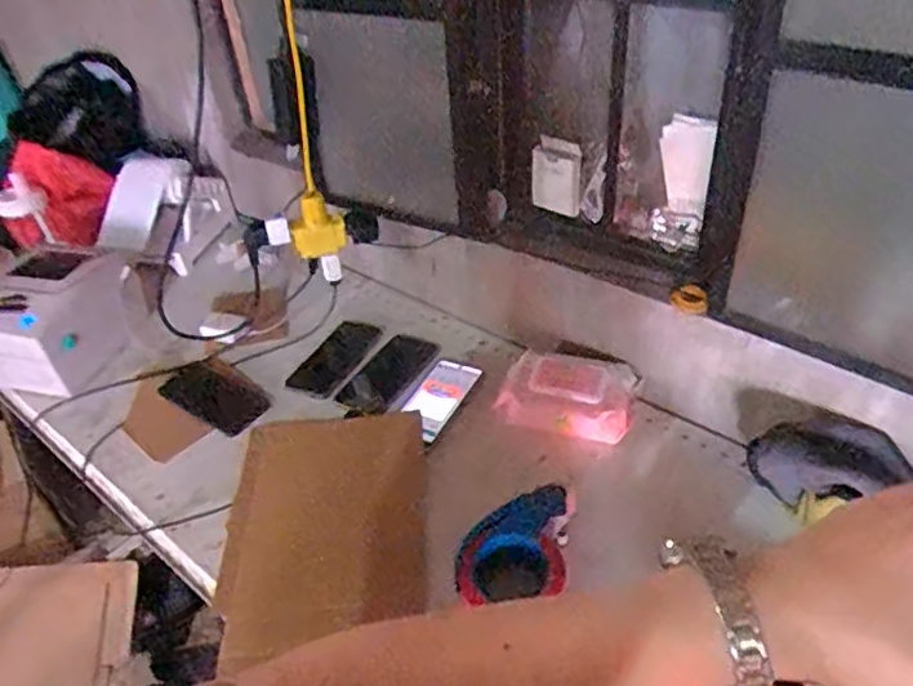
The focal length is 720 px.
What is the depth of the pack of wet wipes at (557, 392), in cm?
95.5
